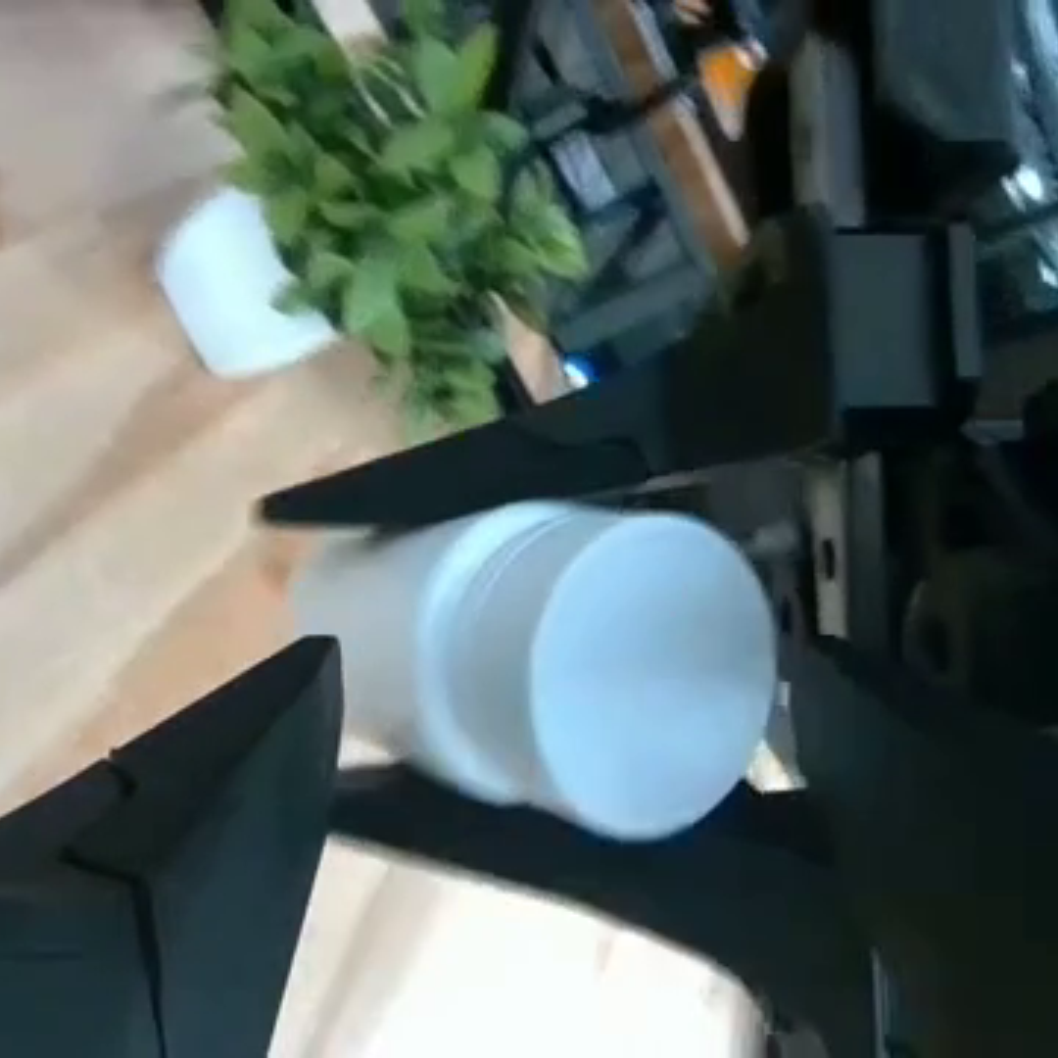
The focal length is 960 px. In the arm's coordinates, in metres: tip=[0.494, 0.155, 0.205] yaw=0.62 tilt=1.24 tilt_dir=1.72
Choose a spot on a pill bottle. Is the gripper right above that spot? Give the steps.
Pill bottle: at (551, 662)
Where the gripper would land: (589, 685)
Gap right in the picture ≈ -0.007 m
Gap up in the picture ≈ 0.000 m
Picture right, in the arm's axes = (cos(yaw), sin(yaw)) = (cos(0.62), sin(0.62)) = (0.814, 0.581)
Picture up, in the arm's axes = (-sin(yaw), cos(yaw)) = (-0.581, 0.814)
Move = gap right * picture right + gap up * picture up = -0.007 * (0.814, 0.581) + 0.000 * (-0.581, 0.814) = (-0.006, -0.004) m
New position = tip + move = (0.494, 0.155) + (-0.006, -0.004) = (0.488, 0.151) m
Distance to move = sqrt((-0.006)^2 + (-0.004)^2) = 0.007 m
Lined up (within 0.02 m)? 0.007 < 0.02, so yes
